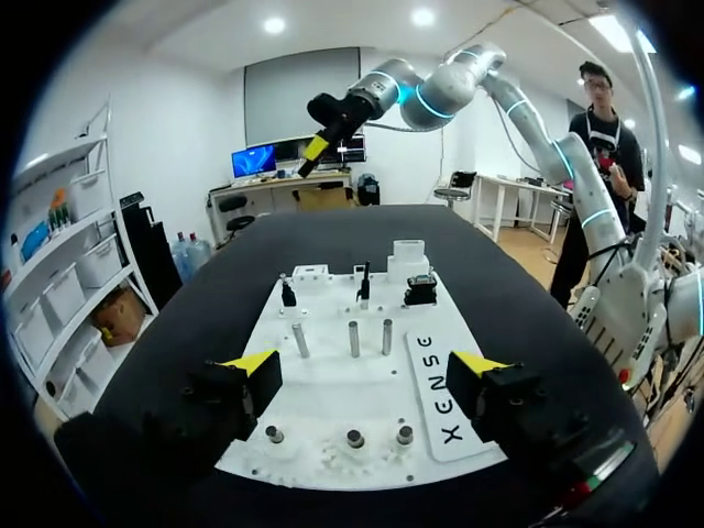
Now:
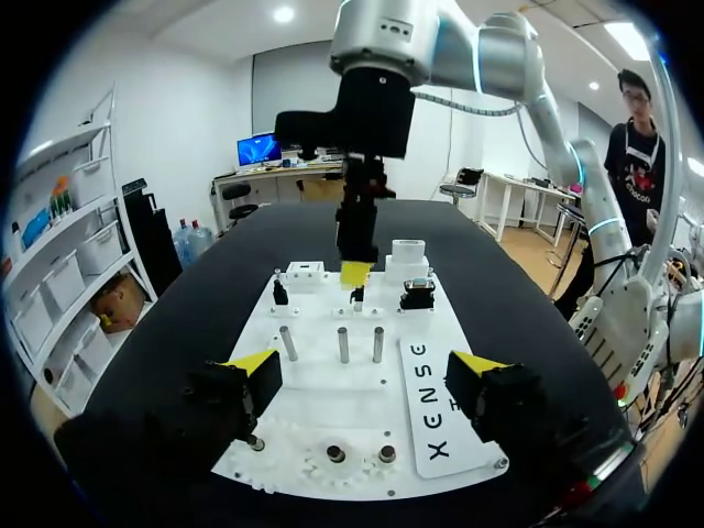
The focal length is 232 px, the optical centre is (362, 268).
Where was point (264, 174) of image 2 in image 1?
[259, 185]
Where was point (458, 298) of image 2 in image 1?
[459, 293]
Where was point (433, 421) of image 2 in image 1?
[445, 407]
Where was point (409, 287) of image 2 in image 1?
[412, 283]
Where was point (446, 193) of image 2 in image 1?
[440, 196]
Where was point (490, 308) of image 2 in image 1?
[490, 301]
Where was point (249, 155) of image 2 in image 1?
[243, 167]
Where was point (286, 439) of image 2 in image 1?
[304, 430]
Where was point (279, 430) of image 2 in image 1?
[298, 422]
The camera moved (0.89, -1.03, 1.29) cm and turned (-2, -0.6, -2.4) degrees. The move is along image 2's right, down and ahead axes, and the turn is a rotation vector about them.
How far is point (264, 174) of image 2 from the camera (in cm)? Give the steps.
Match in image 1: (259, 185)
Lens distortion: too large to triangulate
Depth by eye ≈ 223.3 cm
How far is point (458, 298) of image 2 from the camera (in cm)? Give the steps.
Match in image 1: (459, 293)
Lens distortion: small
Without the rotation = (459, 293) rotated by (2, 0.6, 2.4) degrees = (461, 289)
Shift in y = 289 − 298 = -9 px, too small to triangulate
Depth by eye ≈ 29.9 cm
